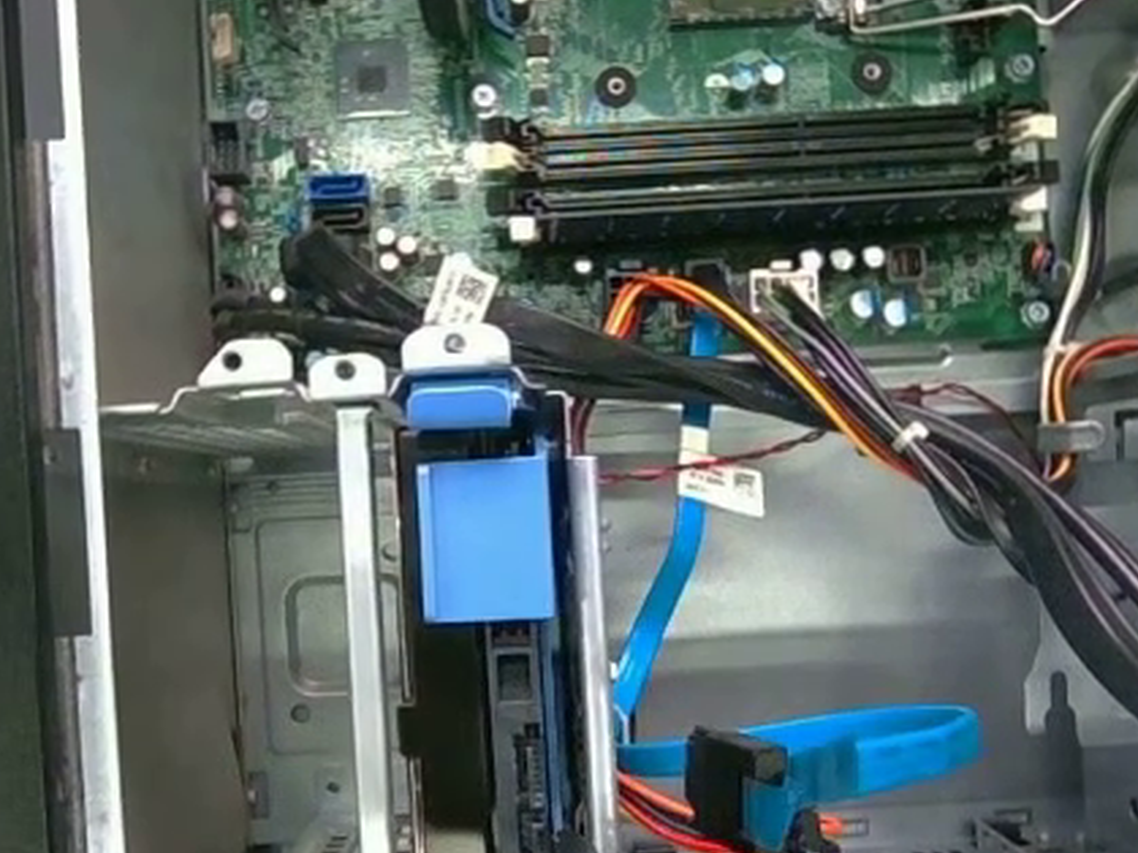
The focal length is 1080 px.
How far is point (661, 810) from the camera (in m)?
0.23
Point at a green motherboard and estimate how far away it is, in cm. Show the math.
Position in the image: (634, 52)
Opposite edges: (207, 89), (1041, 89)
Size in the image = 1041 - 207 = 834 px
Real size: about 24.5 cm
Distance from the camera = focal length * real size / size in the image = 1080 * 24.5 / 834 = 31.7 cm
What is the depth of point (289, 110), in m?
0.32
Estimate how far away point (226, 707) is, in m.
0.31
